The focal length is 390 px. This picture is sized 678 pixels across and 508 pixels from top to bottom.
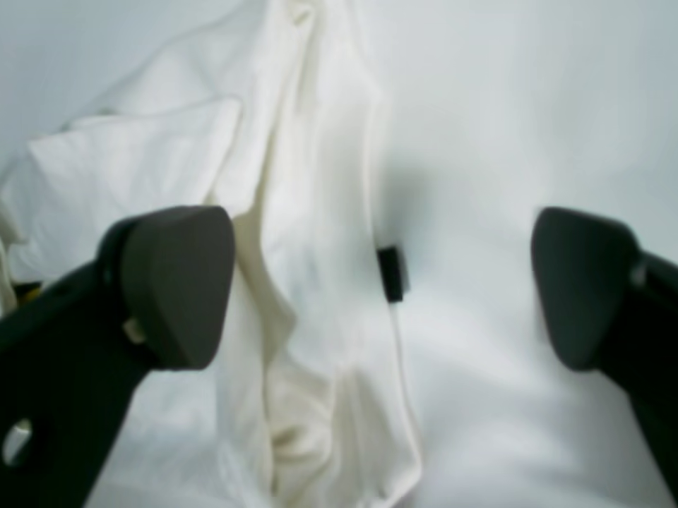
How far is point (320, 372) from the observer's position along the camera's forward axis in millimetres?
174

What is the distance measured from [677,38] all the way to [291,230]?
0.504 ft

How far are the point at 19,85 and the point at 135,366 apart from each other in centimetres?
36.5

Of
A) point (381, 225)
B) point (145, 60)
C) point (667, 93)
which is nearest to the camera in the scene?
point (667, 93)

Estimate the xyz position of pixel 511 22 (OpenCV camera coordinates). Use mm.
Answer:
(60, -80, 128)

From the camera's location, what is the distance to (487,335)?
138 mm

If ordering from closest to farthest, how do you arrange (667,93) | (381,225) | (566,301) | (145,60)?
1. (566,301)
2. (667,93)
3. (381,225)
4. (145,60)

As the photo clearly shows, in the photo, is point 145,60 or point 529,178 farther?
point 145,60

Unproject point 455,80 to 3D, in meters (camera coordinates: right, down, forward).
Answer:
(0.044, -0.065, 0.140)

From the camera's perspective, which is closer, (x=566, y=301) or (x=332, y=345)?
(x=566, y=301)

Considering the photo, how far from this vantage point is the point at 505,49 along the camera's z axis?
130 mm

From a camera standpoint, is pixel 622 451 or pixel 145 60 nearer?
pixel 622 451

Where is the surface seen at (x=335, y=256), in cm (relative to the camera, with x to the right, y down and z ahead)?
(-0.1, 0.1, 17.2)

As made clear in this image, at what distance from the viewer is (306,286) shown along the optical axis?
17.8 cm

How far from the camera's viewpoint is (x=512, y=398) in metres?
0.13

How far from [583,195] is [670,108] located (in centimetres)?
3.4

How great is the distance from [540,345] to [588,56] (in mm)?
97

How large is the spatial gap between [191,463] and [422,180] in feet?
0.68

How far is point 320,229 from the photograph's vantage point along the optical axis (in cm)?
17.6

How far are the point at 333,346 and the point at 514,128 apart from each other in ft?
0.37

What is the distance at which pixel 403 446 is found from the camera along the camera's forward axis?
157mm

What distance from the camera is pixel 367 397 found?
0.17m

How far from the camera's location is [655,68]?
4.21 inches
